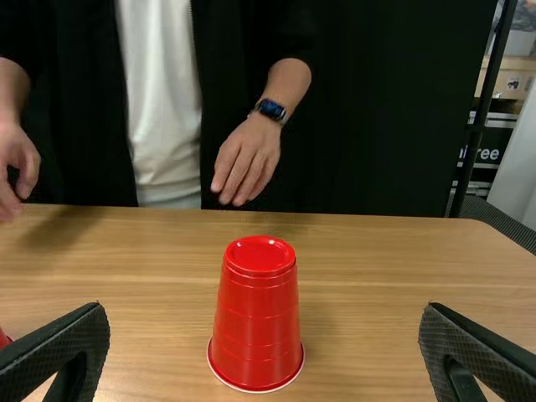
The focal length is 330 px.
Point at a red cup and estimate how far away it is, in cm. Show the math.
Position in the image: (255, 349)
Edge pixels: (216, 314), (298, 314)
Apparent size = 298 - 216 = 82 px
Actual size ≈ 7.2 cm
Depth = focal length × actual size / apparent size = 330 × 7.2 / 82 = 29.0 cm
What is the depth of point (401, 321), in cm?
37.2
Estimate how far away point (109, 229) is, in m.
0.550
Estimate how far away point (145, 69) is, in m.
0.578
